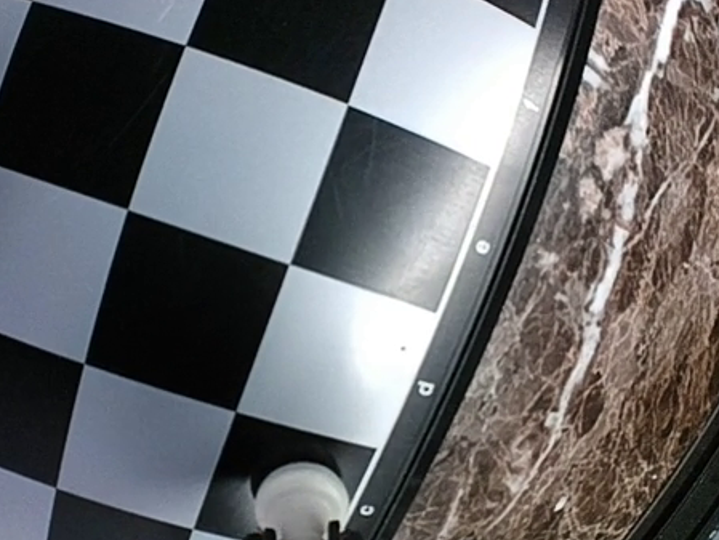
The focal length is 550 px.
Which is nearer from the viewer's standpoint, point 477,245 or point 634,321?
point 477,245

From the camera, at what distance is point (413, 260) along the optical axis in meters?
0.107

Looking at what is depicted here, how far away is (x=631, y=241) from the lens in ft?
0.459

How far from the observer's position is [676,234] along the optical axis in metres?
0.144

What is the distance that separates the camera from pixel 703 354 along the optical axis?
0.157m

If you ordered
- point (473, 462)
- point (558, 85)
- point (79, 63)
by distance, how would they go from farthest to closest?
point (473, 462), point (558, 85), point (79, 63)

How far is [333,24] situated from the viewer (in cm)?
9.5

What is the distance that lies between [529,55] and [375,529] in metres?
0.110

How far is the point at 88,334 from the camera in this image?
0.095m

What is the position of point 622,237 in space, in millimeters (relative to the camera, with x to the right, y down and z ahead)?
(72, -8, 139)

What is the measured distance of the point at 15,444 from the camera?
0.095 metres

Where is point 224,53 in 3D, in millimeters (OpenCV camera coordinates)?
(-23, -39, 91)

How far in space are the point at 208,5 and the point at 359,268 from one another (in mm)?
56

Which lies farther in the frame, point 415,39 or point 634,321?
point 634,321

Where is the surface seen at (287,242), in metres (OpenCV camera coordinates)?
(-0.013, -0.005, 0.100)

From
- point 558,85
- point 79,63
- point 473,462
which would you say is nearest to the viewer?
point 79,63

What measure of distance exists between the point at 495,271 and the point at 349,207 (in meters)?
0.034

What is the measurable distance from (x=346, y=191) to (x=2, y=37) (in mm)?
72

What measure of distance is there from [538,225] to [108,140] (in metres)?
0.100

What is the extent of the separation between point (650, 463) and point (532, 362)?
0.071 metres

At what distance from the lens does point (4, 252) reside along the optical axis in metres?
0.088

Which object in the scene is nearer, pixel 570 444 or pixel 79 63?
pixel 79 63

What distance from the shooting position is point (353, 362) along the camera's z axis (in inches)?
4.27
